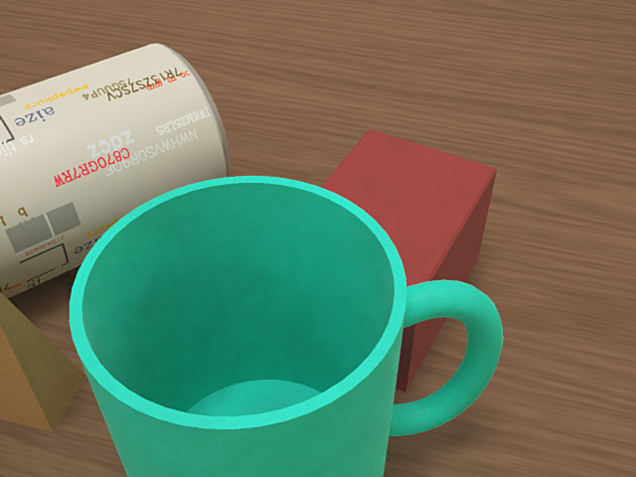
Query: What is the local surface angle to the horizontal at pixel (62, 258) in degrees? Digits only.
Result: 73
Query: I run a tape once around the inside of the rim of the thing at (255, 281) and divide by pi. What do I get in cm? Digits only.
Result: 7
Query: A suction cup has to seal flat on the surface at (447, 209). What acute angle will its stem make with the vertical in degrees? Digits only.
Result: 0
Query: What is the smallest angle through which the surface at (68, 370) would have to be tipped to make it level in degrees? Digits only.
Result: 90
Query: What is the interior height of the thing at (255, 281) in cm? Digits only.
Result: 9
